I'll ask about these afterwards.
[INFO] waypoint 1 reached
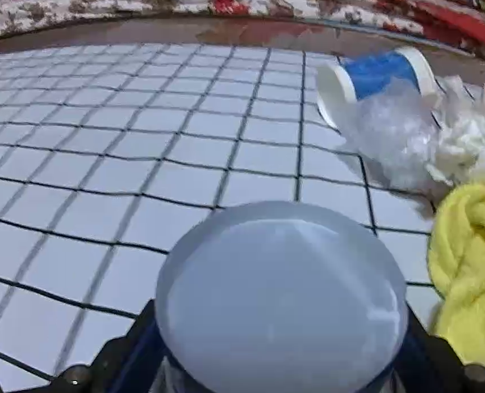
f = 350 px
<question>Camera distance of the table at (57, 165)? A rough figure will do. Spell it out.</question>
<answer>Twenty-two centimetres.</answer>
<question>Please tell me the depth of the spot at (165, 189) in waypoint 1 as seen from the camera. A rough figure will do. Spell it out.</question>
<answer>Twenty-one centimetres.</answer>
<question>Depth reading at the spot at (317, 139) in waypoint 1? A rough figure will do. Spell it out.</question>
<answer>Twenty-six centimetres.</answer>
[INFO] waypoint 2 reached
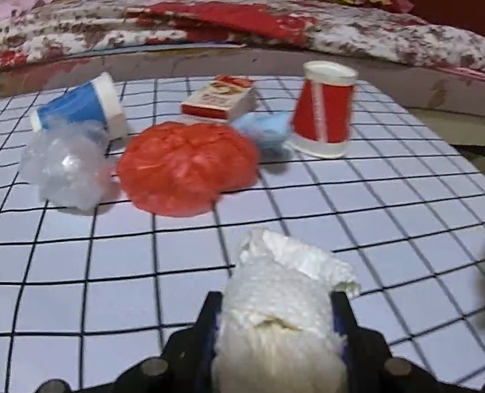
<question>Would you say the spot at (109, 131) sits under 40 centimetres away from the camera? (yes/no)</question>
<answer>Yes.</answer>
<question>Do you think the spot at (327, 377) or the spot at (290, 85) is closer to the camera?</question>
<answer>The spot at (327, 377).</answer>
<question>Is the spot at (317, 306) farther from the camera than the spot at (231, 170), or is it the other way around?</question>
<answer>The spot at (231, 170).</answer>
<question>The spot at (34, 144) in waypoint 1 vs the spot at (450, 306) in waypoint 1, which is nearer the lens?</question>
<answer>The spot at (450, 306) in waypoint 1.</answer>
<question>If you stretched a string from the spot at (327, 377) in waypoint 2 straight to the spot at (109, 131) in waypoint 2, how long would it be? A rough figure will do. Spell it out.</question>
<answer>Twenty-nine centimetres.</answer>
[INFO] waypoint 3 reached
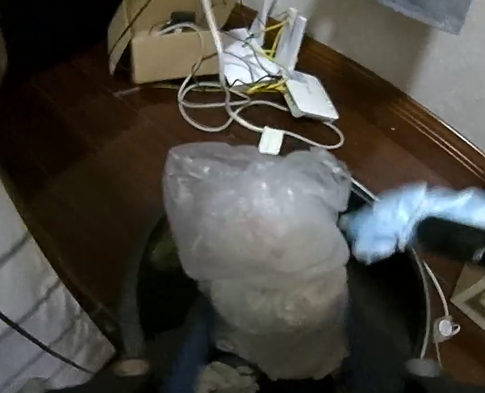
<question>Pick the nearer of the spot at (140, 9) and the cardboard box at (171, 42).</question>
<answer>The cardboard box at (171, 42).</answer>
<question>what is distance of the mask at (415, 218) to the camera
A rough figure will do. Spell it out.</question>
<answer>Fifteen centimetres.</answer>
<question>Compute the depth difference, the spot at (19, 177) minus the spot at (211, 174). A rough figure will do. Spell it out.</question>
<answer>Forty-one centimetres.</answer>
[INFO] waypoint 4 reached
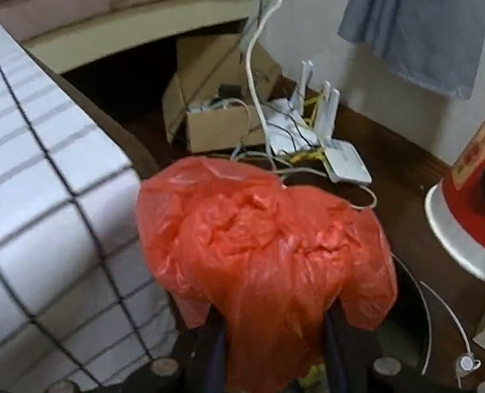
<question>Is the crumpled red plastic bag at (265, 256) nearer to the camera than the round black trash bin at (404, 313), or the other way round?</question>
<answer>The crumpled red plastic bag.</answer>
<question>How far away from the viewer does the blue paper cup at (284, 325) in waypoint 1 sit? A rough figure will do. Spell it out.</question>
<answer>Eight centimetres.</answer>
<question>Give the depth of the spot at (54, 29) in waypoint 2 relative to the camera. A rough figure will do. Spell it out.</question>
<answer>Forty-seven centimetres.</answer>
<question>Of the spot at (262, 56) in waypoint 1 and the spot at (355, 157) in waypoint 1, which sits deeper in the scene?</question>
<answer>The spot at (262, 56) in waypoint 1.</answer>
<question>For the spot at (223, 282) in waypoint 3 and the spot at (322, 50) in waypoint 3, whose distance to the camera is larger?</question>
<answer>The spot at (322, 50) in waypoint 3.</answer>
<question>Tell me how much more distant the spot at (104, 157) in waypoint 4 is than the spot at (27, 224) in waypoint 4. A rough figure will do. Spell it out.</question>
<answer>Three centimetres.</answer>
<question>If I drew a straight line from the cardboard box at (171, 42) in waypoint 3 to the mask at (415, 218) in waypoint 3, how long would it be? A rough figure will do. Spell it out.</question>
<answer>Sixty-five centimetres.</answer>
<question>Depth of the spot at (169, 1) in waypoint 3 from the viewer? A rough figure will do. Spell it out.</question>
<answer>Eighty-one centimetres.</answer>
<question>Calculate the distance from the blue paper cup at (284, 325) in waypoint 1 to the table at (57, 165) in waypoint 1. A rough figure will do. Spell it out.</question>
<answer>Twenty-one centimetres.</answer>
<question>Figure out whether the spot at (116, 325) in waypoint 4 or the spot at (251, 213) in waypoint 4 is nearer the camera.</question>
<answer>The spot at (251, 213) in waypoint 4.</answer>
